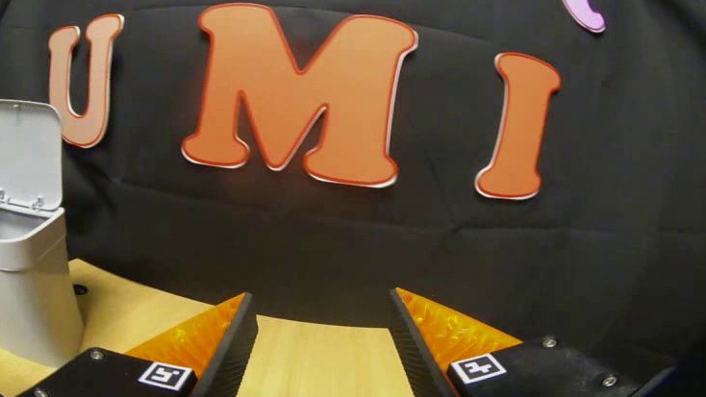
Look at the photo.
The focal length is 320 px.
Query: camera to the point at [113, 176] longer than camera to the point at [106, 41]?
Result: Yes.
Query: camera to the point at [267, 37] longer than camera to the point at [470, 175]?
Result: No.
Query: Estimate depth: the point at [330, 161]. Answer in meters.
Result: 0.478 m.
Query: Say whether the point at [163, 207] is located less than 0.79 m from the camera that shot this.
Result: Yes.
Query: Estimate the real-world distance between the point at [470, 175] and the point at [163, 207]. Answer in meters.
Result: 0.563 m.
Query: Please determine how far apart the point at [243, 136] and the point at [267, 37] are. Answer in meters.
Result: 0.190 m.
